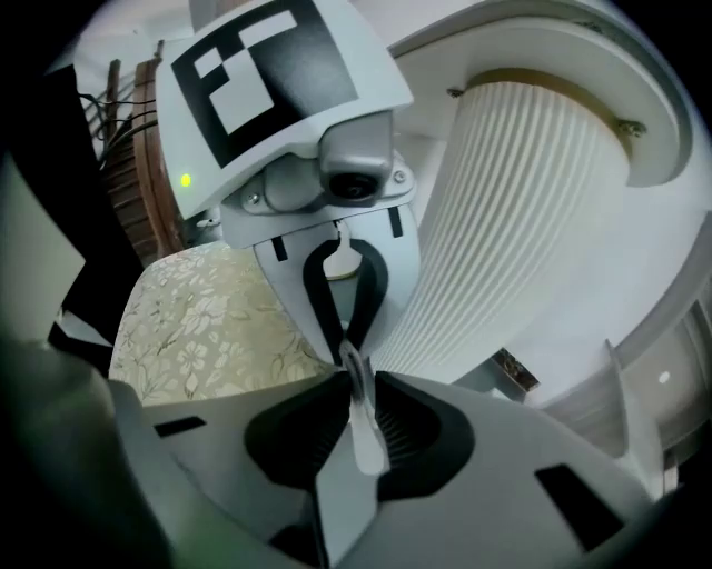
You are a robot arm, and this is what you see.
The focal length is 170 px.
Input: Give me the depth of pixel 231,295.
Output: 171 millimeters
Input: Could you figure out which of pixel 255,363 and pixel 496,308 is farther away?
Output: Pixel 496,308
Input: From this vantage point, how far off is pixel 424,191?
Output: 680 millimeters
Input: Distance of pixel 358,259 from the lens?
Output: 939 millimeters
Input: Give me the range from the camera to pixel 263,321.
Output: 155 millimeters
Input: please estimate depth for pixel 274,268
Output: 106 millimeters
